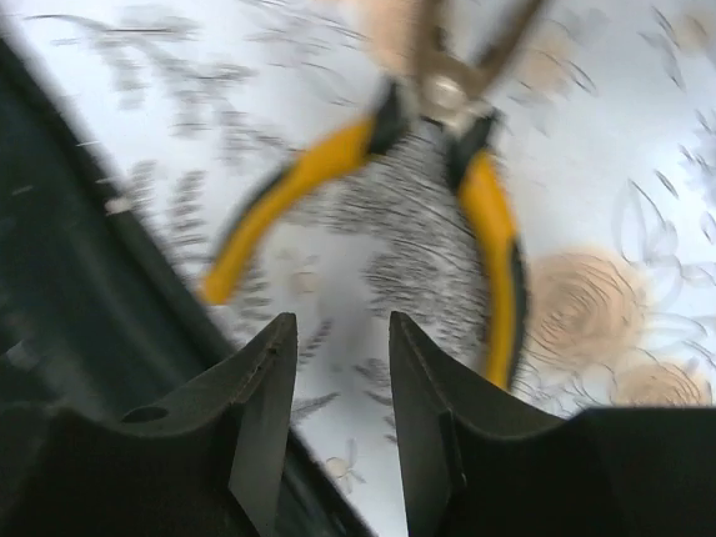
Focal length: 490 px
Q: Am I right that the point at (x=276, y=94) is closer to the camera than the point at (x=79, y=260), or not? Write 1 for yes and 0 for no.
A: 1
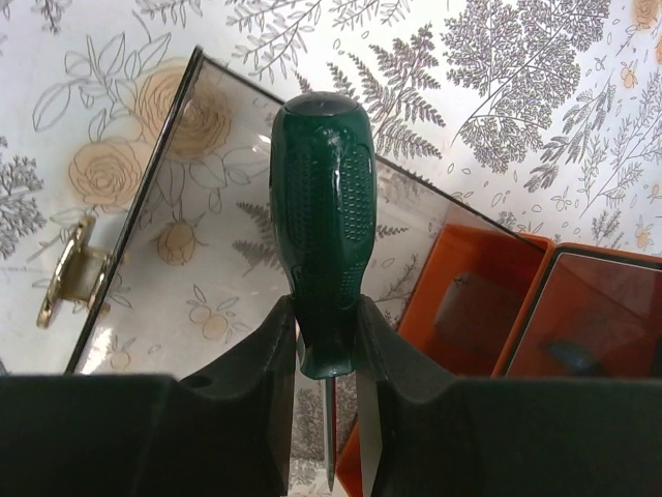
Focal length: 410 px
Q: Am I right that the point at (x=136, y=87) is closer to the camera than the point at (x=422, y=147), or not? Write 1 for yes and 0 for no.
A: 1
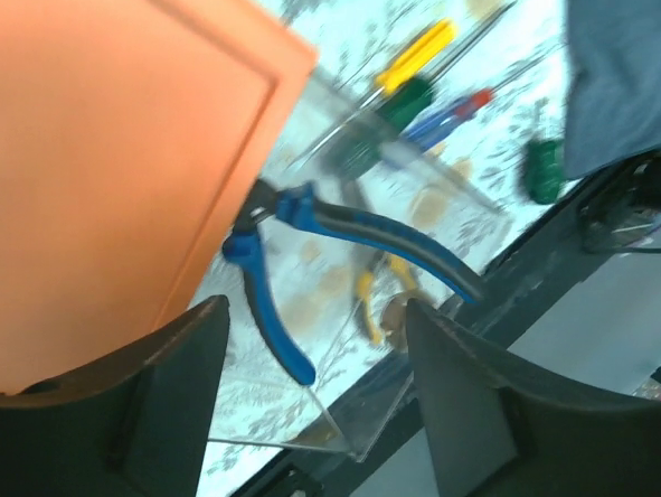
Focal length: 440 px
Q: Am I right that the point at (x=209, y=399) is closer to the camera than the point at (x=256, y=253), or not? Write 1 for yes and 0 for no.
A: 1
